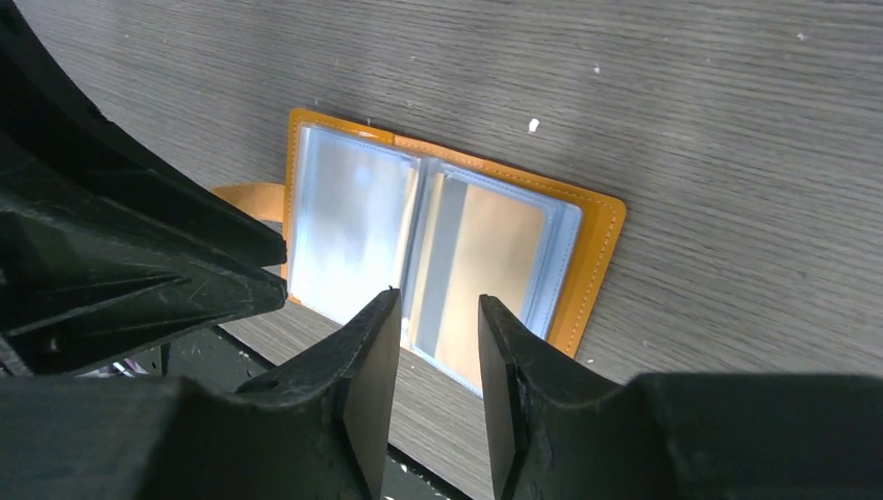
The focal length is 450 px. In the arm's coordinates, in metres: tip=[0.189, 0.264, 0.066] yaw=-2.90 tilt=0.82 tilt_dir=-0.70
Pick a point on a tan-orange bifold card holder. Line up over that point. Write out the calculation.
Tan-orange bifold card holder: pixel (409, 216)
Going straight down, the gripper lands at: (492, 271)
Offset right in the image ≈ -0.040 m
Offset up in the image ≈ 0.020 m
Image right, in the arm's axes = (cos(yaw), sin(yaw)) = (cos(-2.90), sin(-2.90)) = (-0.971, -0.239)
Image up, in the arm's axes = (-sin(yaw), cos(yaw)) = (0.239, -0.971)
Move = offset right × image right + offset up × image up = -0.040 × (-0.971, -0.239) + 0.020 × (0.239, -0.971) = (0.044, -0.010) m
Goal = tip + move = (0.189, 0.264) + (0.044, -0.010) = (0.233, 0.254) m
Distance to move = √(0.044² + (-0.010)²) = 0.045 m
Already lined up (within 0.02 m)? 0.045 ≥ 0.02, so no
